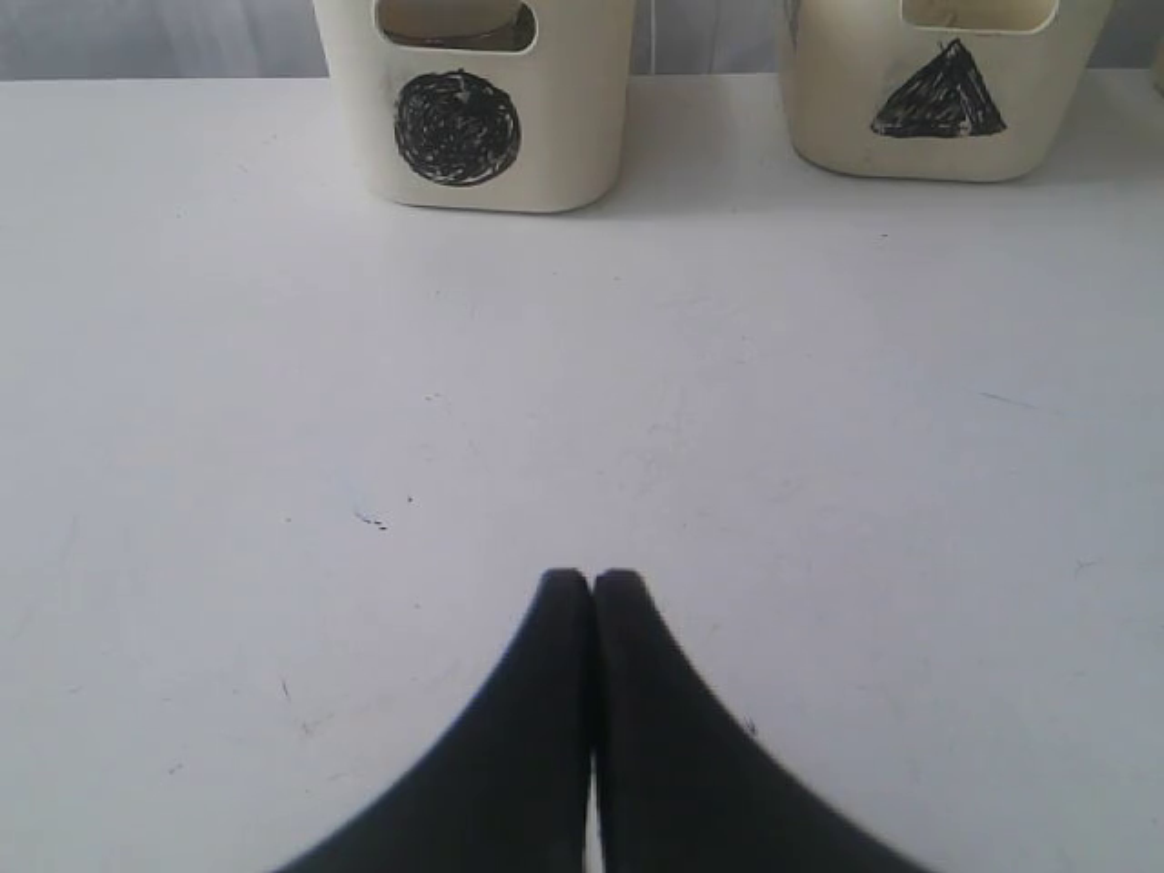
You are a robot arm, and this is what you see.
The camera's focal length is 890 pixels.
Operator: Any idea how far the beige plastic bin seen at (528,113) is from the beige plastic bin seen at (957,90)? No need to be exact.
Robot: 0.23 m
